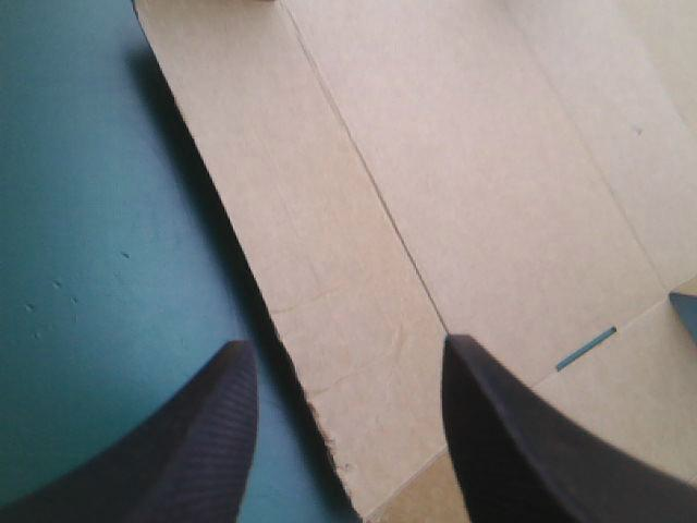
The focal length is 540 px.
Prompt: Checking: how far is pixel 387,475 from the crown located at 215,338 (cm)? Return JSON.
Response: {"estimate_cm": null}

